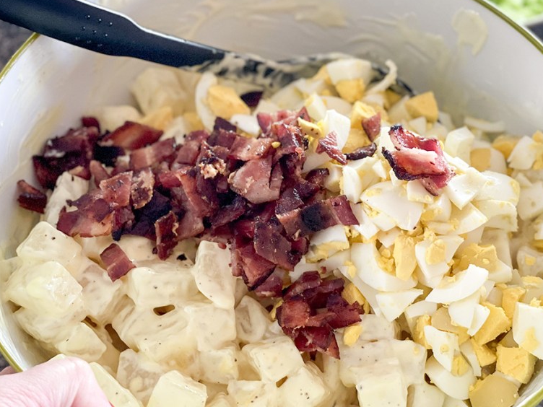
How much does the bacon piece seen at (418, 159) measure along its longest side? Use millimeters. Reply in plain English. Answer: Lengthwise, the bacon piece seen at (418, 159) comes in at around 29 millimeters.
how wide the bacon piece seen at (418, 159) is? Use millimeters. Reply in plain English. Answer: A gripper closing on the bacon piece seen at (418, 159) needs an opening of about 20 millimeters.
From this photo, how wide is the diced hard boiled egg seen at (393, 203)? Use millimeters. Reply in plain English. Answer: From the image, the width of the diced hard boiled egg seen at (393, 203) is estimated at 18 millimeters.
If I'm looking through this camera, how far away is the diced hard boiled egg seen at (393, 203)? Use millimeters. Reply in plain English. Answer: The diced hard boiled egg seen at (393, 203) is at a depth of 436 millimeters.
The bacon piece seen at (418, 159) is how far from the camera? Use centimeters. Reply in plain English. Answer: Seen from the camera, the bacon piece seen at (418, 159) lies at a depth of 43.3 centimeters.
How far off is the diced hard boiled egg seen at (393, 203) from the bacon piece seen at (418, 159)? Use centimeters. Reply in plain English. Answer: The segment joining the bacon piece seen at (418, 159) and the diced hard boiled egg seen at (393, 203) has a length of 1.9 centimeters.
